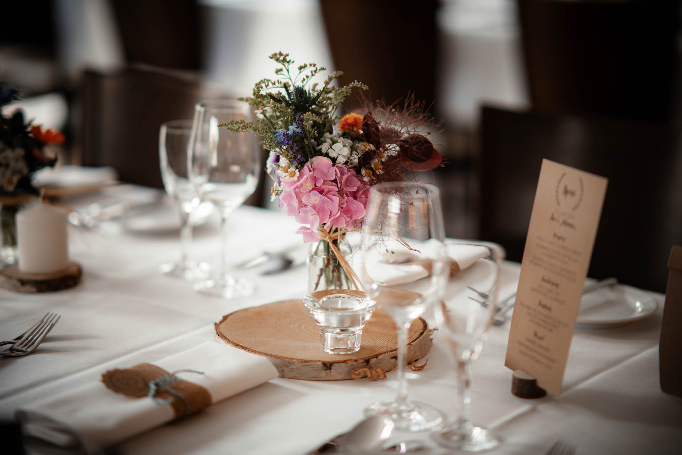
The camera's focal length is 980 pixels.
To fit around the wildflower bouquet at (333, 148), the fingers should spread 18.4 cm.
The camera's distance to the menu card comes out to 87.1 cm.
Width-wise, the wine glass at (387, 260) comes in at 7.2 cm.
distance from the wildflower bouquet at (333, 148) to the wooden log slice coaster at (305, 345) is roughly 19.7 cm
